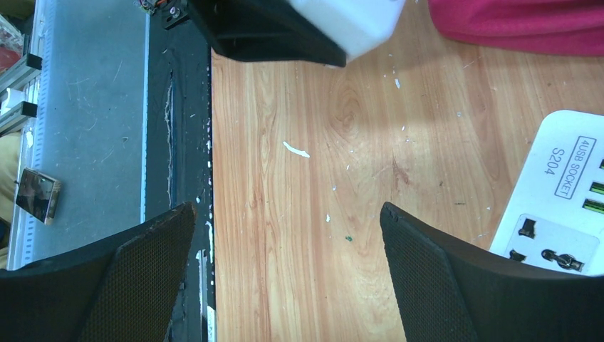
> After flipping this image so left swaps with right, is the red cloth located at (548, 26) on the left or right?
left
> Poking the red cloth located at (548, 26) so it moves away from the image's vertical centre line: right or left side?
left
